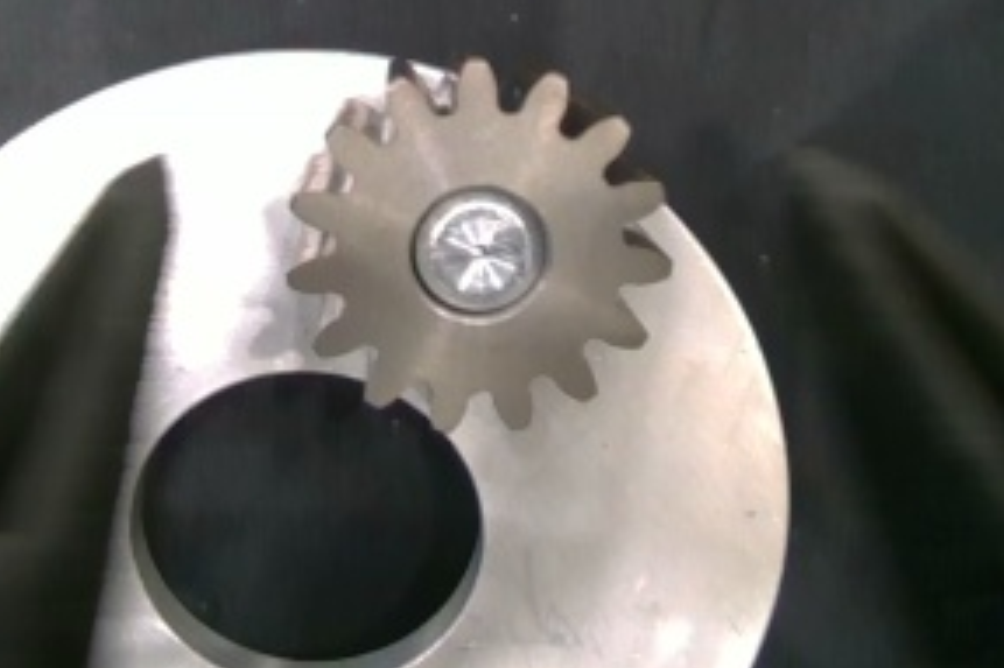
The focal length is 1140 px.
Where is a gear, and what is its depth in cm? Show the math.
Location: (481, 246)
Edges: (316, 244), (648, 244)
Apparent size = 648 - 316 = 332 px
Real size ≈ 3.4 cm
Depth = focal length × real size / apparent size = 1140 × 3.4 / 332 = 11.7 cm
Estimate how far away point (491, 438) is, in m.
0.160
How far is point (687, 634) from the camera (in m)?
0.166
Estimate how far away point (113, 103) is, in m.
0.149
